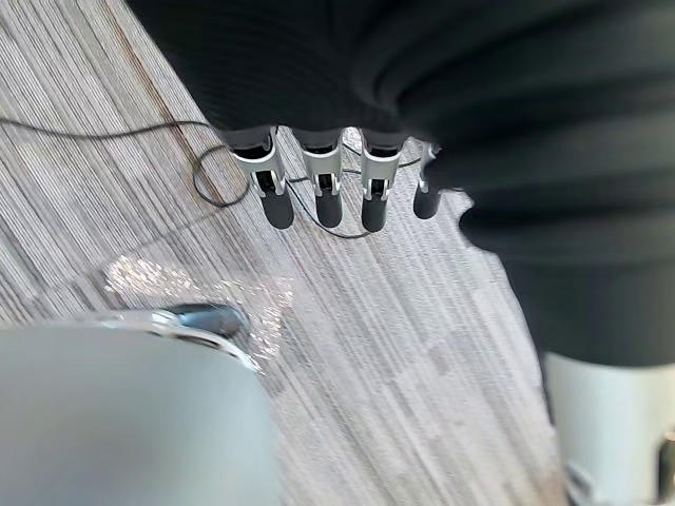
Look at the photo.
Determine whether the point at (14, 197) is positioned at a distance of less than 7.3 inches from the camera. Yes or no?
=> No.
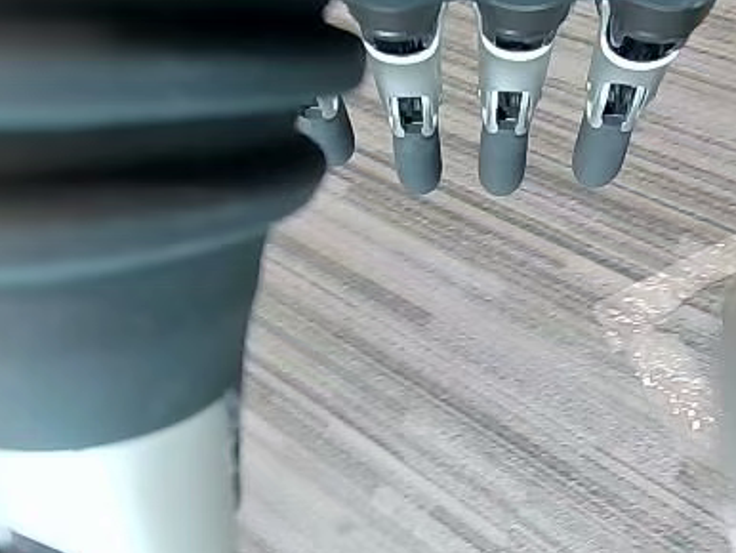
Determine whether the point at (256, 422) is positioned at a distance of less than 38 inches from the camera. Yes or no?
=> Yes.
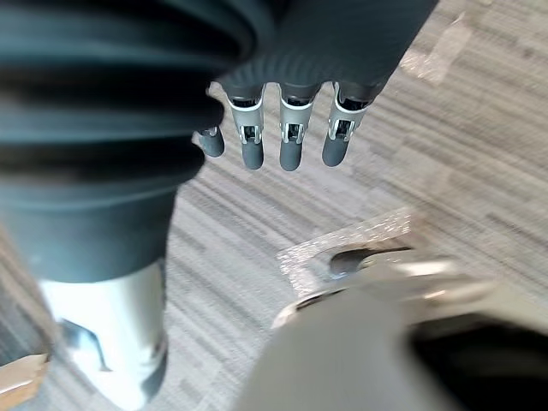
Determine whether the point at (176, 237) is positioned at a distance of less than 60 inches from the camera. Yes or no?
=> Yes.
